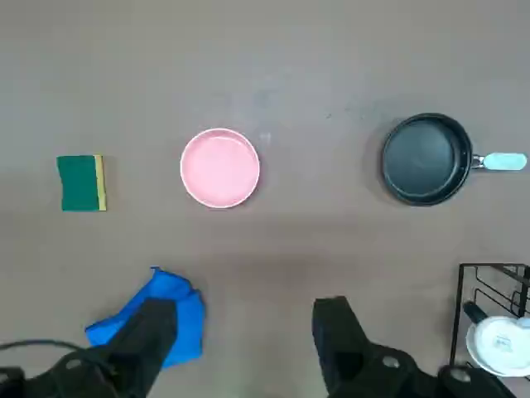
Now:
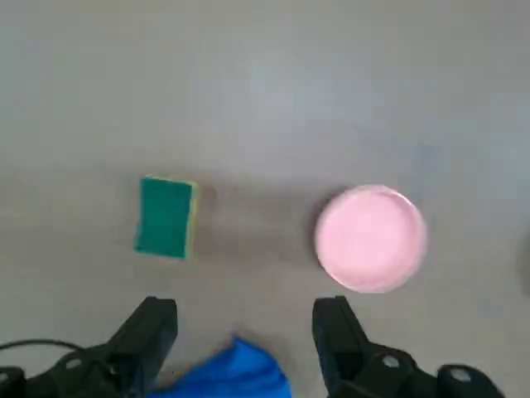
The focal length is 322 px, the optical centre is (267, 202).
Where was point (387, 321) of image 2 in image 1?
[267, 235]
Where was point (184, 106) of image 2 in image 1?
[77, 101]
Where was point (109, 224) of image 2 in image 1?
[45, 197]
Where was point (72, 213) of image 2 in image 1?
[18, 194]
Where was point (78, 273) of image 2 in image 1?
[31, 238]
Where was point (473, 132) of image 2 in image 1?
[291, 74]
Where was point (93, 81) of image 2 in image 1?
[11, 97]
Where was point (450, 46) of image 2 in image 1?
[254, 16]
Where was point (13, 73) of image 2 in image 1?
out of view
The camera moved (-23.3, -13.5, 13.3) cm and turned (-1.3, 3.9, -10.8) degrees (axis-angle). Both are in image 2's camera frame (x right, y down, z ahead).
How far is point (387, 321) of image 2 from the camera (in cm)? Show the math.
Same point in image 1: (267, 235)
Lens distortion: small
Corrected for the turn = (267, 235) rotated by (1.3, -3.9, 10.8) degrees = (240, 225)
Shift in x = 240 - 387 = -147 px
Pixels from centre = 240 - 267 = -27 px
Depth = (focal length · move right - pixels from centre · move ahead) / shift = (322 · (-23.3) - (-27) · 13.3) / (-147) = (-7502.6 - (-359.1)) / (-147) = -7143.5 / (-147) = 48.6 cm
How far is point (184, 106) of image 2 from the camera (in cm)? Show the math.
Same point in image 1: (77, 101)
Lens distortion: small
Corrected for the turn = (77, 101) rotated by (1.3, -3.9, 10.8) degrees = (69, 51)
Shift in x = 69 - 184 = -115 px
Pixels from centre = 69 - 267 = -198 px
Depth = (focal length · move right - pixels from centre · move ahead) / shift = (322 · (-23.3) - (-198) · 13.3) / (-115) = (-7502.6 - (-2633.4)) / (-115) = -4869.2 / (-115) = 42.3 cm
